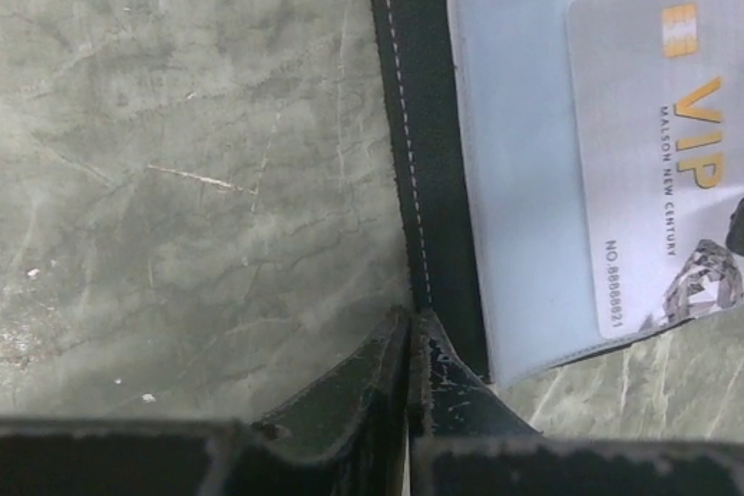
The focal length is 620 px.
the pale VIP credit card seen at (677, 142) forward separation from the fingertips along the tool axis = 1.3 inches
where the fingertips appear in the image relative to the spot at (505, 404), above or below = above
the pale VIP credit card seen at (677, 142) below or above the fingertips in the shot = above
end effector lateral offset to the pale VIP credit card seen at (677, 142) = 2.5 inches right
